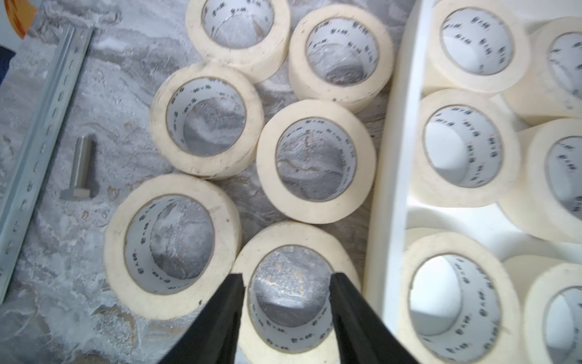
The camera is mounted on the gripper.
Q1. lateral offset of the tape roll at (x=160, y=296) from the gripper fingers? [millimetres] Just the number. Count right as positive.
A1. -106

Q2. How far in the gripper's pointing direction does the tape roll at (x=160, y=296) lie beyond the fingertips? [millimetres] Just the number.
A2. 47

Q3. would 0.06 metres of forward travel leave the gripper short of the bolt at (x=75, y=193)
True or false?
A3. True.

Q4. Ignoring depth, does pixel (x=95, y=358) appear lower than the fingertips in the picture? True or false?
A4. True.

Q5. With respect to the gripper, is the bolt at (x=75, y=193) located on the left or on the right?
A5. left

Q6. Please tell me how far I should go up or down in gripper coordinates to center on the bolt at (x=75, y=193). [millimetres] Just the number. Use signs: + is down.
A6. 22

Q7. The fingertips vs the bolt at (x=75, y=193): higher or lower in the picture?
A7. Lower.

